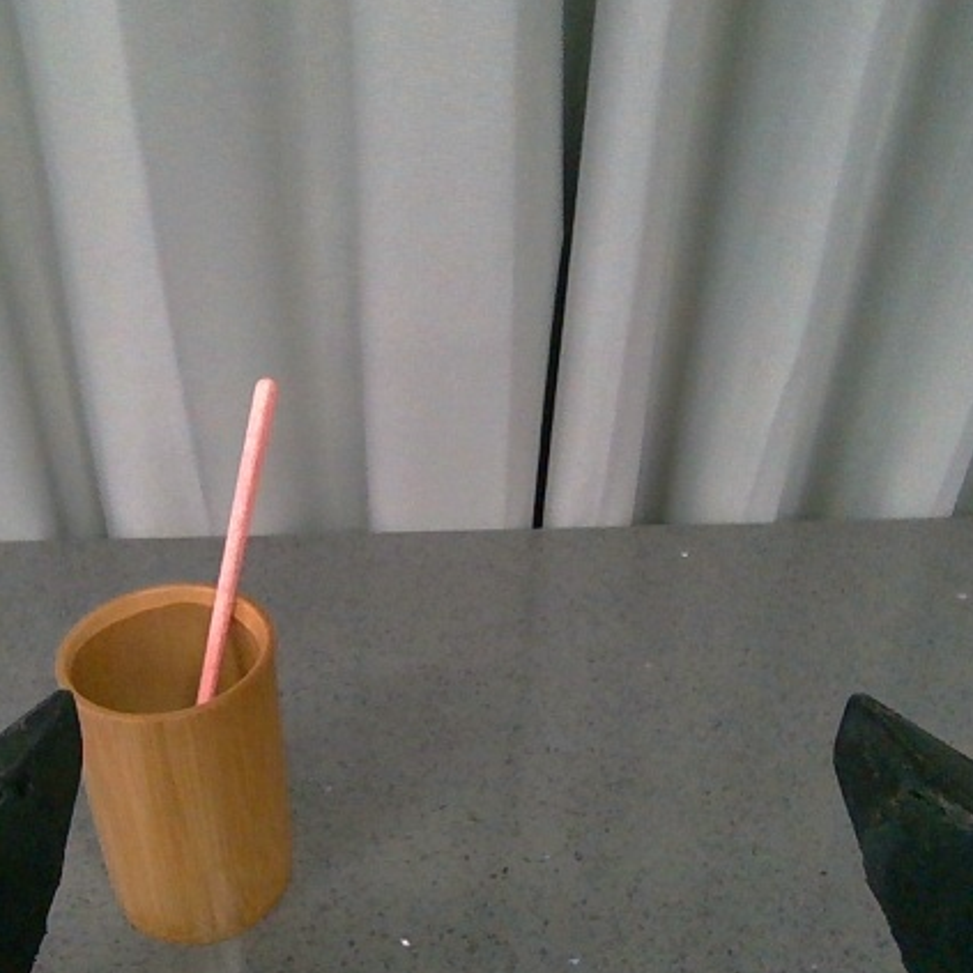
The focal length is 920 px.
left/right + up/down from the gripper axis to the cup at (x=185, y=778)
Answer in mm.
Move the gripper 73 mm left and 174 mm down.
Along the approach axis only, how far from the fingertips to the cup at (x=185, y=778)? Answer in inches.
6.2 in or so.
